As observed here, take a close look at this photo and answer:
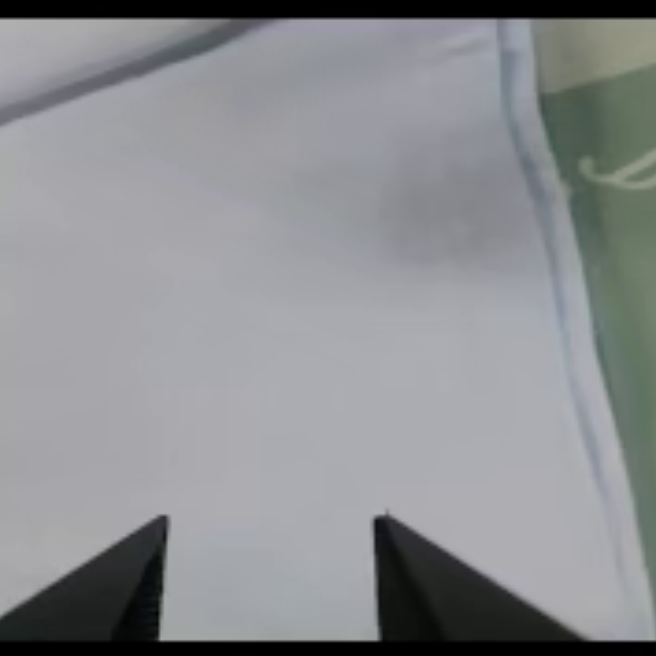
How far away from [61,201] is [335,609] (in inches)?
6.14

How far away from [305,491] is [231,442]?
29mm

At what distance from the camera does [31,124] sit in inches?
10.27

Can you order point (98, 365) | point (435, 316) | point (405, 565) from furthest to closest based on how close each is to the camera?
point (98, 365) → point (435, 316) → point (405, 565)

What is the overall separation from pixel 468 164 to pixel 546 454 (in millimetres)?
73

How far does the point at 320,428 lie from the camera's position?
0.244 m

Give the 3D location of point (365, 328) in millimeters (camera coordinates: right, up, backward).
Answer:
(10, 0, -226)

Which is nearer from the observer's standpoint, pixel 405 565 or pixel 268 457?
pixel 405 565

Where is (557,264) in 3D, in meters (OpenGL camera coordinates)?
(0.051, 0.014, -0.196)

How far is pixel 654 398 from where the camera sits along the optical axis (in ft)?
0.640

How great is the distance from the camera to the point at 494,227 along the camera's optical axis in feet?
0.659

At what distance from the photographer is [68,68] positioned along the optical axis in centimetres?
24.7

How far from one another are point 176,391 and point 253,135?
0.291 feet

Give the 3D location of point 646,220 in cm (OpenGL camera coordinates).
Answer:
(6.6, 2.2, -18.4)

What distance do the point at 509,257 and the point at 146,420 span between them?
13.9 centimetres

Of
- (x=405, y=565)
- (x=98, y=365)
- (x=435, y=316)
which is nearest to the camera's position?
(x=405, y=565)

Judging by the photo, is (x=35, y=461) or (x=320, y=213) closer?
(x=320, y=213)

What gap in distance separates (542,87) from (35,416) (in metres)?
0.216

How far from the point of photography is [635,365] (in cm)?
19.5

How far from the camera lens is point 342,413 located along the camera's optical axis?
0.784 ft

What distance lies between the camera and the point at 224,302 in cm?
24.7

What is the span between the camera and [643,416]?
19.7 cm

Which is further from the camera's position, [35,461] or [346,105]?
[35,461]
